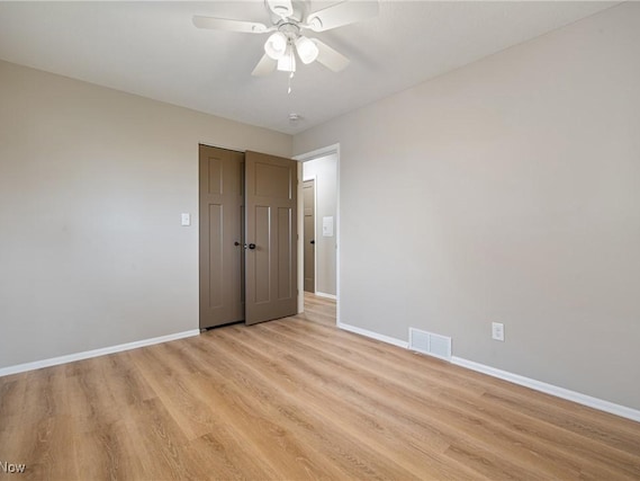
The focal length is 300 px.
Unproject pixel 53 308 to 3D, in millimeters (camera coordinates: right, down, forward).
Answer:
(-2198, 557, 2533)

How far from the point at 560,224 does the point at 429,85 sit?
1.57m

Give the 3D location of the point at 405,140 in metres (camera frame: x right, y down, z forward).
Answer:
(0.81, -0.94, 2.86)

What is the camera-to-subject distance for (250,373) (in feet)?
7.75

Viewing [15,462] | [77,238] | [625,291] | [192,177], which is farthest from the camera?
[192,177]

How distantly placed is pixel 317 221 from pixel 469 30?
3.76m

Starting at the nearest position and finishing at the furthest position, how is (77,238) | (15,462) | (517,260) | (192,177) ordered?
(15,462)
(517,260)
(77,238)
(192,177)

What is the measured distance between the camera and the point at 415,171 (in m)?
2.78

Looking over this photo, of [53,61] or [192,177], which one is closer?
[53,61]

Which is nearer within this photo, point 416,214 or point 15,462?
point 15,462

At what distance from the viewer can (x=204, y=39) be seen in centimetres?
210

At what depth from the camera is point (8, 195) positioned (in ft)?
7.75

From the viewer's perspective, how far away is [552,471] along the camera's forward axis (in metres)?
1.37

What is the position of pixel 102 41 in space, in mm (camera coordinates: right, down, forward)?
(-1505, -1381, 2126)

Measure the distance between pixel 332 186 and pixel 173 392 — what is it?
12.7 ft

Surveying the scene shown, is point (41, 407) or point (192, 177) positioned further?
point (192, 177)

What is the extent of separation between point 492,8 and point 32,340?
403cm

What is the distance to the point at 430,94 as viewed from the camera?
2668mm

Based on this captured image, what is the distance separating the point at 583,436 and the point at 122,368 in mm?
3105

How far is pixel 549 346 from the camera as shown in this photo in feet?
6.69

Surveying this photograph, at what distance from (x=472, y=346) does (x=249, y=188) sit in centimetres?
278

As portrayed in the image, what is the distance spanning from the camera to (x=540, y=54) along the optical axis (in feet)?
6.75

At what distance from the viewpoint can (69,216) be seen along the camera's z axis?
8.51ft
